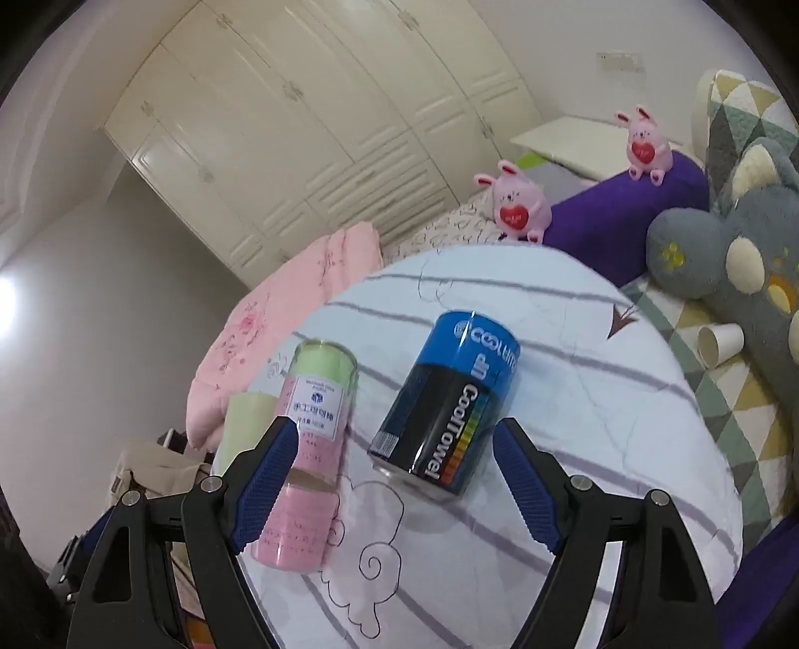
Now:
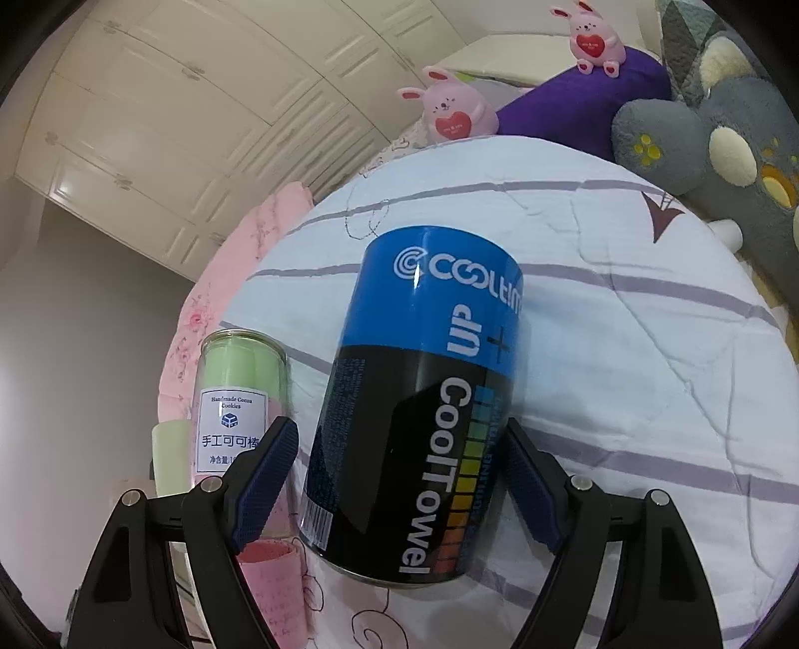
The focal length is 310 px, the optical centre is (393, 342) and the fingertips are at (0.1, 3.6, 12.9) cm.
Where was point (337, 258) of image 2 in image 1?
[407, 310]
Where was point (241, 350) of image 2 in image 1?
[330, 354]
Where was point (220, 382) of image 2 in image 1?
[313, 371]
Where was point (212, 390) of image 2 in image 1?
[307, 375]
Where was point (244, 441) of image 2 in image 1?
[324, 413]
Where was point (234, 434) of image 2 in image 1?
[319, 407]
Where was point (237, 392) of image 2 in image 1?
[325, 381]
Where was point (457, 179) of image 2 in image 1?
[500, 275]
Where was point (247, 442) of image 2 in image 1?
[326, 415]
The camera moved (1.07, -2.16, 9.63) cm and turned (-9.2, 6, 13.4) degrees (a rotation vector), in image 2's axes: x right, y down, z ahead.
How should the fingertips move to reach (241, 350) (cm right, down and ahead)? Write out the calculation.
In image 1: (330, 354)
Lens distortion: too large to triangulate
Depth ≈ 18.7 cm
Right of the camera ≈ -10.0 cm
Down from the camera ≈ 0.5 cm
Offset = (right, down, depth) − fingertips = (-10.0, 0.5, 18.7) − (0.1, 3.6, 12.9) = (-10.1, -3.1, 5.8) cm
Between the fingers? no
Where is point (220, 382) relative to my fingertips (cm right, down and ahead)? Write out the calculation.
In image 1: (313, 371)
Lens distortion: too large to triangulate
Depth ≈ 16.9 cm
Right of the camera ≈ -10.8 cm
Down from the camera ≈ 2.5 cm
Offset = (right, down, depth) − fingertips = (-10.8, 2.5, 16.9) − (0.1, 3.6, 12.9) = (-10.9, -1.1, 4.0) cm
Between the fingers? no
